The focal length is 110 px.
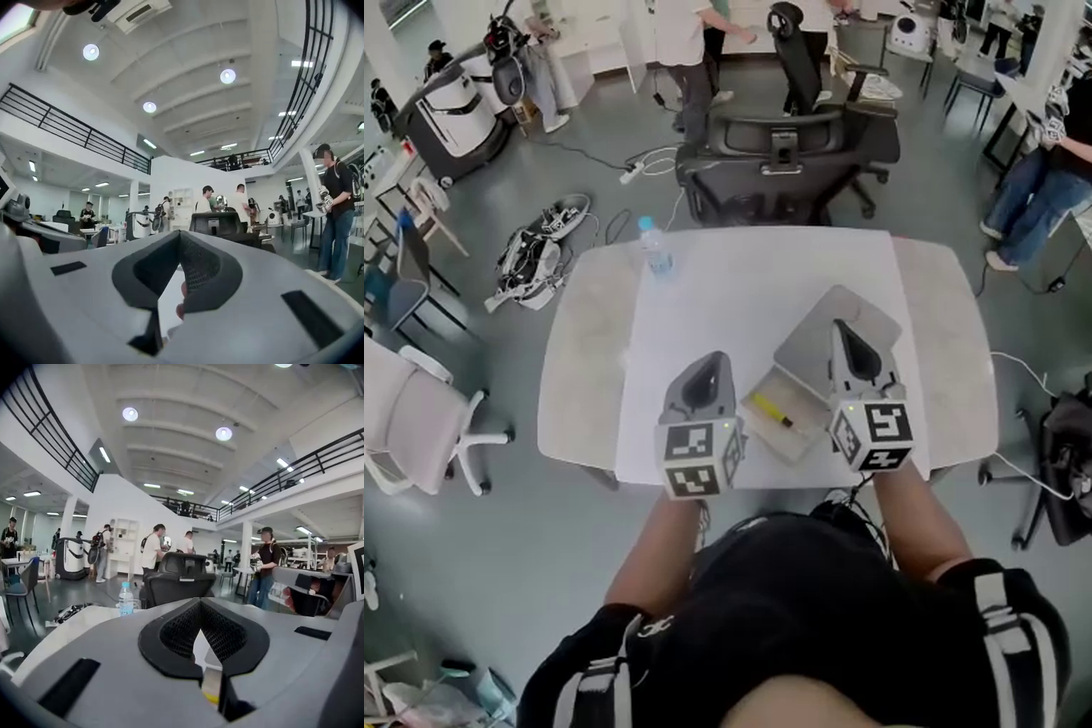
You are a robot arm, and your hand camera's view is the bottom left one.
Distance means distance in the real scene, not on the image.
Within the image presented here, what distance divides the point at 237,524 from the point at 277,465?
332.6 centimetres

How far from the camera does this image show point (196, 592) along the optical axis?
0.787 metres

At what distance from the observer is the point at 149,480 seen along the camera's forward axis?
574.1 centimetres

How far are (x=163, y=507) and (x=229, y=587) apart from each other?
10.918ft

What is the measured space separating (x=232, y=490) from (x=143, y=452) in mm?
4829

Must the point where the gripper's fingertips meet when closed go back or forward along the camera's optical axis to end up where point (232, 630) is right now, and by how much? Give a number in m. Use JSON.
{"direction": "back", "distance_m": 0.050}

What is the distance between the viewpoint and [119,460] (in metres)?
3.639

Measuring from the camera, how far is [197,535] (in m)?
5.163

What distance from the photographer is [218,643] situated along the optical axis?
6.7 cm

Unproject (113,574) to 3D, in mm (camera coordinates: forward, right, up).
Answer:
(3029, -2094, -870)

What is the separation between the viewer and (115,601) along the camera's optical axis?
1.758 m

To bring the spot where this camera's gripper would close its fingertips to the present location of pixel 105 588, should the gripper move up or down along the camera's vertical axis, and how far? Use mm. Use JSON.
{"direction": "down", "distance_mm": 934}

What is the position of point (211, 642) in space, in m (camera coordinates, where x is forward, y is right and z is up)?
(0.074, 0.023, -0.087)

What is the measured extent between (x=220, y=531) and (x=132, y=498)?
4016 mm

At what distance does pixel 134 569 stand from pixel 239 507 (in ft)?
14.761

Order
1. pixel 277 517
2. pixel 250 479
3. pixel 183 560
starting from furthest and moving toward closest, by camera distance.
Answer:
pixel 250 479 → pixel 277 517 → pixel 183 560

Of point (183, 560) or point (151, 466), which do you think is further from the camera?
point (151, 466)

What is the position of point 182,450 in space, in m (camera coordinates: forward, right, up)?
(3.865, -0.111, 4.210)

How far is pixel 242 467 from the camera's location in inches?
130.97

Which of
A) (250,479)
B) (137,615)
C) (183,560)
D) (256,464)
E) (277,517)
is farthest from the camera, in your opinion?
(250,479)

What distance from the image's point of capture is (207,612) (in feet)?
0.273

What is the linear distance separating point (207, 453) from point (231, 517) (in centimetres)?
314.5

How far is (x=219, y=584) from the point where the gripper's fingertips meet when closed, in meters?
3.438

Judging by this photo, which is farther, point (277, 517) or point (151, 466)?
point (151, 466)

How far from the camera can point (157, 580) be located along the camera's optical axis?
2.163ft

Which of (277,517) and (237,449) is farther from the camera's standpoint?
(237,449)

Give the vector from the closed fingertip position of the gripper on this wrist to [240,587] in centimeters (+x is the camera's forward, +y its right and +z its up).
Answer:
(271.0, 171.6, -119.9)
